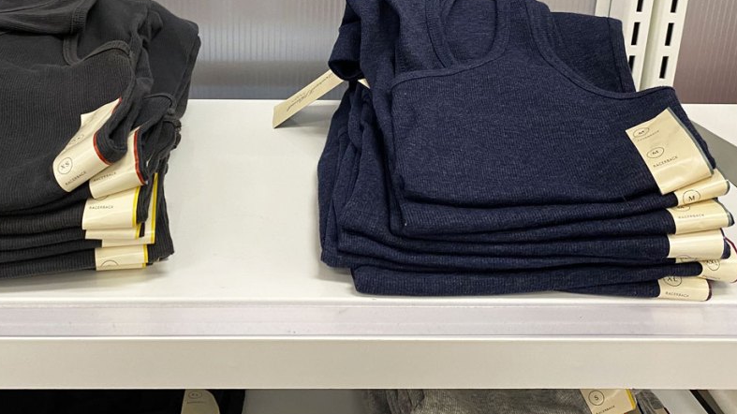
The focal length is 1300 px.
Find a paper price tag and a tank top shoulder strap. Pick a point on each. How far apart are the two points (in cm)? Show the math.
Paper price tag: pixel (82, 150), depth: about 86.3 cm
Tank top shoulder strap: pixel (527, 24), depth: about 103.1 cm
Offset across the image: about 34.4 cm
Depth offset = 103.1 - 86.3 = 16.8 cm
Straight-line distance = sqrt(offset across the image^2 + depth offset^2) = sqrt(34.4^2 + 16.8^2) = 38.3 cm
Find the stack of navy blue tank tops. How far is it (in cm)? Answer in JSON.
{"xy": [508, 155], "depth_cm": 91.6}
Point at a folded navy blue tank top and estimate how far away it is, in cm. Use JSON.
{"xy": [437, 251], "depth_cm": 89.8}
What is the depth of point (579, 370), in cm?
87.7
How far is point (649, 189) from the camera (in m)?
0.89
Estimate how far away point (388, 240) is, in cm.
90.0
